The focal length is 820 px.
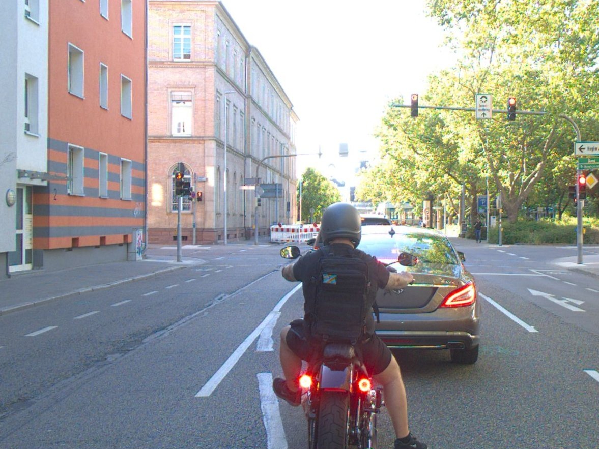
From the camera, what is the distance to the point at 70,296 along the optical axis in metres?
17.5

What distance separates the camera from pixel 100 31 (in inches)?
1044

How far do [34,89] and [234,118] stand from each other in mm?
35457

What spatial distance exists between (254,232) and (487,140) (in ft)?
61.3

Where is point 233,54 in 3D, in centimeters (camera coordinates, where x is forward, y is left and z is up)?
(5542, 435, 1084)

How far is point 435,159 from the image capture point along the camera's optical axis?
69887mm

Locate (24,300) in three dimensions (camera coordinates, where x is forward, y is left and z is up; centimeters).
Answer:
(1592, 509, -135)

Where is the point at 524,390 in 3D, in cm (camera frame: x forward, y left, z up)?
(735, -205, -145)

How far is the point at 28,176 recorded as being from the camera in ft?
69.9

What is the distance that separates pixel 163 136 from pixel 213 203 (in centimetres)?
478

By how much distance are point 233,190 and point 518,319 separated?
43924 millimetres

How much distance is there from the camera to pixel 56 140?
22.9 metres

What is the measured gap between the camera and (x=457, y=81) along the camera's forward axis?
170 ft

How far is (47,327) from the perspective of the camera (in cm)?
1260

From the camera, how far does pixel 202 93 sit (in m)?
48.9

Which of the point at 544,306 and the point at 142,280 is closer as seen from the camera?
the point at 544,306

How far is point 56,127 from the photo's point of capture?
2292cm

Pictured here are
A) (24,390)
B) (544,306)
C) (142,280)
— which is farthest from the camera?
(142,280)

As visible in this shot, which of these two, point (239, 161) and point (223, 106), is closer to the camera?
point (223, 106)

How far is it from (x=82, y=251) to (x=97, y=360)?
1648 cm

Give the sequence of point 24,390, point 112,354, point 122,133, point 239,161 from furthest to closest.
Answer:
point 239,161, point 122,133, point 112,354, point 24,390

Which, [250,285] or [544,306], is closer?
[544,306]

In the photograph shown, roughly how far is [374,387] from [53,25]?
66.7 ft
